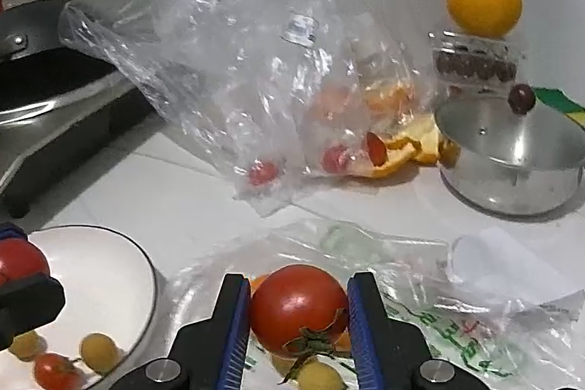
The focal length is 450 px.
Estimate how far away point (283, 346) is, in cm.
11.0
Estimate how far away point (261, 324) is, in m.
0.112
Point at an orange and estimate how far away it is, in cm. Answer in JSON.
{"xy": [484, 1], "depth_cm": 46.9}
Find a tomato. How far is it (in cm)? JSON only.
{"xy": [297, 307], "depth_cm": 10.9}
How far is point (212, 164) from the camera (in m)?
0.486
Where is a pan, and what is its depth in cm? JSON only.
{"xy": [495, 166], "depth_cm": 36.6}
